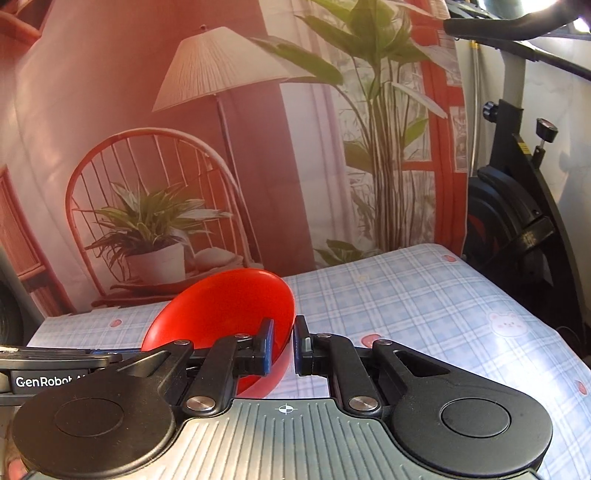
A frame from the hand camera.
**What's the depth to point column 381, row 297?
Options: 38.1 centimetres | 182.3 centimetres | 398.9 centimetres | 83.3 centimetres**
38.1 centimetres

**What's the depth to point column 396, row 269?
Options: 26.1 centimetres | 43.0 centimetres | 70.8 centimetres**
43.0 centimetres

**What's the depth to point column 259, row 366?
Options: 14.9 centimetres | 5.5 centimetres | 9.0 centimetres**
9.0 centimetres

**What's the depth to point column 99, row 314?
Options: 24.0 centimetres | 49.8 centimetres**
49.8 centimetres

